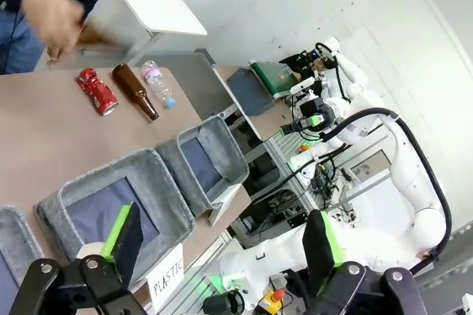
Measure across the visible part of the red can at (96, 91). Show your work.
Actual size ≈ 5.3 cm
Edge pixels: (89, 96), (106, 85)
Size in pixels = sqrt((106 - 89)^2 + (96 - 85)^2) = 20 px
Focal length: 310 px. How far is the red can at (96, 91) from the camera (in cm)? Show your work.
Depth = focal length * actual size / size in pixels = 310 * 5.3 / 20 = 82.2 cm
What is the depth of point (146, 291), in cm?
58.8
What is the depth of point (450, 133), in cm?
235.0
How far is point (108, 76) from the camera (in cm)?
87.4
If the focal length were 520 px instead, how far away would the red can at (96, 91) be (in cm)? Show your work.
Depth = focal length * actual size / size in pixels = 520 * 5.3 / 20 = 137.8 cm
